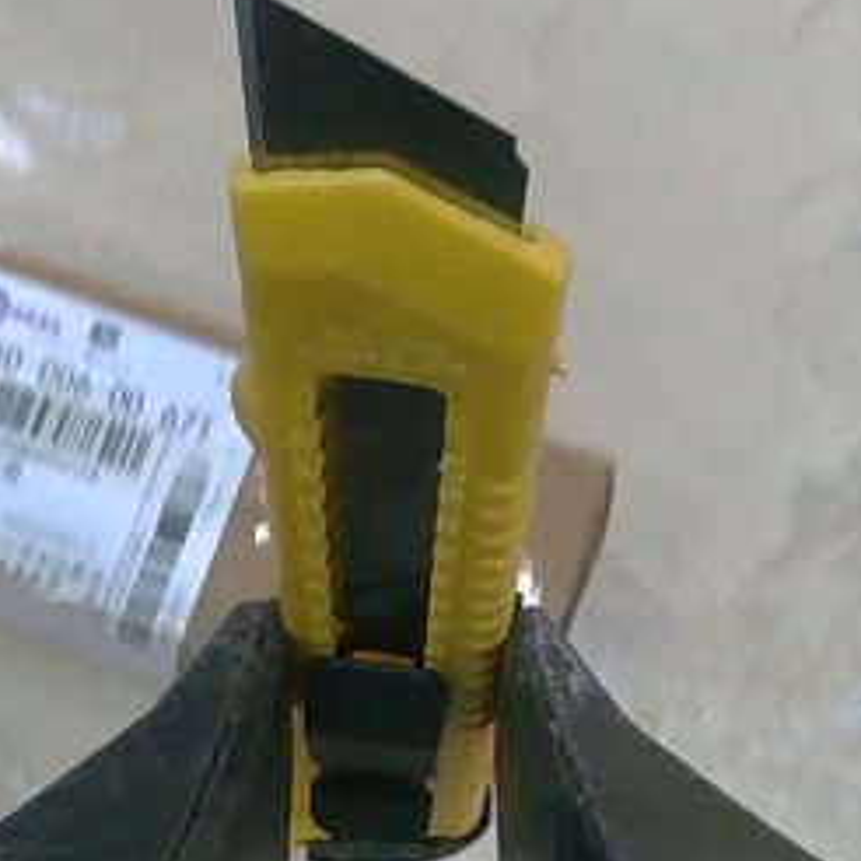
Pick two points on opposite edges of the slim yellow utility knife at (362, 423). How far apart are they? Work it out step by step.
Actual span ≈ 2.3 cm
Endpoints: (243, 423), (540, 423)
Apparent span = 540 - 243 = 297 px
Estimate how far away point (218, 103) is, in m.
0.40
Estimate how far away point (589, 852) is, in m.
0.08
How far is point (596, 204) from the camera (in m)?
0.41
